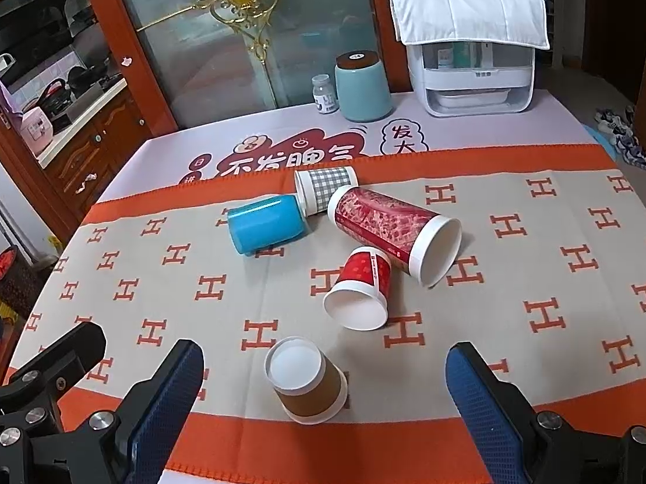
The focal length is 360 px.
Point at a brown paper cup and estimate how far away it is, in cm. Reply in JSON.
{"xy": [310, 387], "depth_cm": 30.7}
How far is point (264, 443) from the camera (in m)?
0.35
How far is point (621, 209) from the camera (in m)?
0.44
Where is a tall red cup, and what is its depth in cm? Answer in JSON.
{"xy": [423, 240], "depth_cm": 38.6}
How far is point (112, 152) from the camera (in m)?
1.73
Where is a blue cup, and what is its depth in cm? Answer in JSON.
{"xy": [261, 224], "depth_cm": 50.7}
